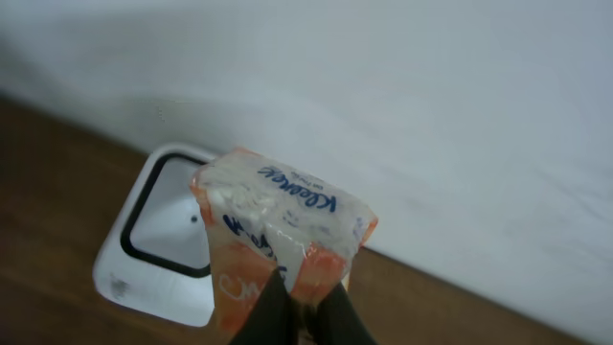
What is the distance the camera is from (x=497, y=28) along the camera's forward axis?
159mm

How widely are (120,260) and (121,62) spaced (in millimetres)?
152

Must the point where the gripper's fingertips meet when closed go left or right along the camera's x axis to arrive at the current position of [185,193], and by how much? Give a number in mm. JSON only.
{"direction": "left", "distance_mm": 91}

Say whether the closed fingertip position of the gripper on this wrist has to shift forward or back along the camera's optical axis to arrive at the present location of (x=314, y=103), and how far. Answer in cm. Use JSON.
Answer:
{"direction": "forward", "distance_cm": 13.0}

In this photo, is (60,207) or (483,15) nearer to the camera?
(483,15)

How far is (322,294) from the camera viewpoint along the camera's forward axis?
0.078 m

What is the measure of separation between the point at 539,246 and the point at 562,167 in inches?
4.18

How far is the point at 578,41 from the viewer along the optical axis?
6.10 inches

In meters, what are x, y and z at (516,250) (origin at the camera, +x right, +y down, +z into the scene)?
(0.202, 0.075, 0.292)

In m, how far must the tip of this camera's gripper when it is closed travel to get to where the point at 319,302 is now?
0.018

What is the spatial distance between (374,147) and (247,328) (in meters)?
0.199

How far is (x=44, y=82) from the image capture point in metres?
0.287

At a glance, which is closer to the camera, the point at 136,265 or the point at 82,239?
the point at 136,265

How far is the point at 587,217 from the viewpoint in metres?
0.238

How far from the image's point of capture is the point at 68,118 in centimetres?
31.9

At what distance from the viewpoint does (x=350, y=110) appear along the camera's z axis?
222mm

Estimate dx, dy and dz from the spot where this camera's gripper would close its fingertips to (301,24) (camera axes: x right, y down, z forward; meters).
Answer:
(-0.001, -0.122, 0.090)

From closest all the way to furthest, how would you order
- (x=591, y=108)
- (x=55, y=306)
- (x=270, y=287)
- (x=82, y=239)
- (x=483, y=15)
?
(x=270, y=287) < (x=483, y=15) < (x=591, y=108) < (x=55, y=306) < (x=82, y=239)

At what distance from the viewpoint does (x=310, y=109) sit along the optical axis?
0.230 metres

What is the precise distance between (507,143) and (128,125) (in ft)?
1.062

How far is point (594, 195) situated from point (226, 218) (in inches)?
10.36

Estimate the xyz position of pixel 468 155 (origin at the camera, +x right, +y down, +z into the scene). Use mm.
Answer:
(119, -11, 224)

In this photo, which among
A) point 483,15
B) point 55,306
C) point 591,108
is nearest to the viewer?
point 483,15

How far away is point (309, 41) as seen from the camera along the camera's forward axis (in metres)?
0.191

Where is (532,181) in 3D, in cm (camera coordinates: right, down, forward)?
(16.8, 0.8, 22.6)

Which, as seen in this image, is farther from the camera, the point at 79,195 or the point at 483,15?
the point at 79,195

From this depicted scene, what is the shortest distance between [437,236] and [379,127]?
0.147 meters
